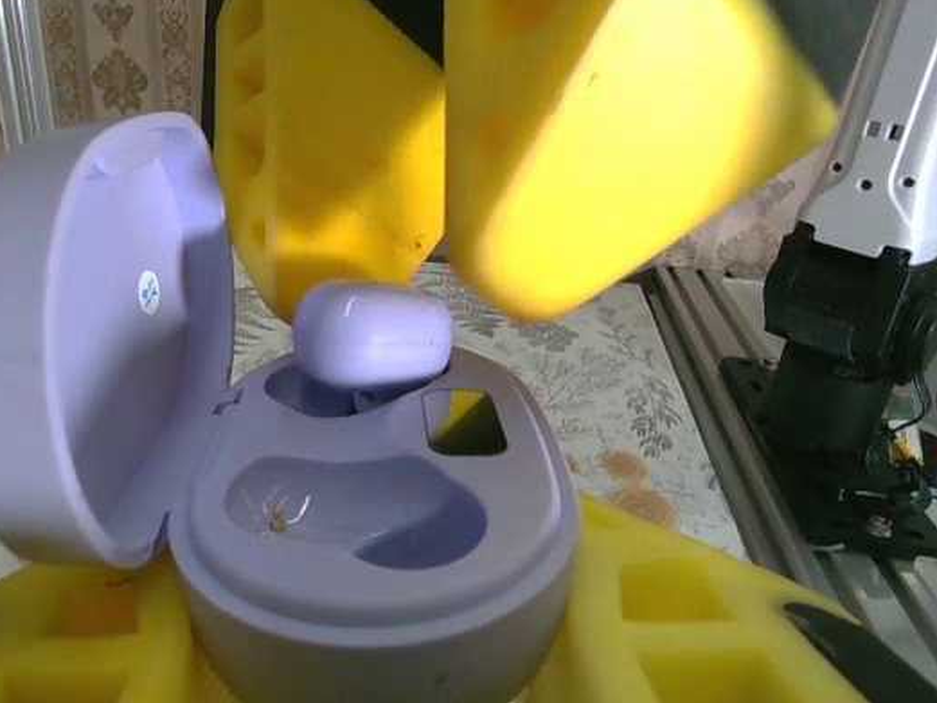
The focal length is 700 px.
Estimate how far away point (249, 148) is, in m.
0.109
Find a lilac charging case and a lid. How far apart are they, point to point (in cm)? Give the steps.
Lilac charging case: at (360, 565), depth ≈ 5.6 cm
Lid: at (89, 301), depth ≈ 6.6 cm
Gap across the image ≈ 3.3 cm
Depth gap = 6.6 − 5.6 = 1.0 cm
Total distance = √(gap across the image² + depth gap²) = √(3.3² + 1.0²) = 3.4 cm
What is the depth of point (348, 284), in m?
0.087
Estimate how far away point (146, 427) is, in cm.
7.7
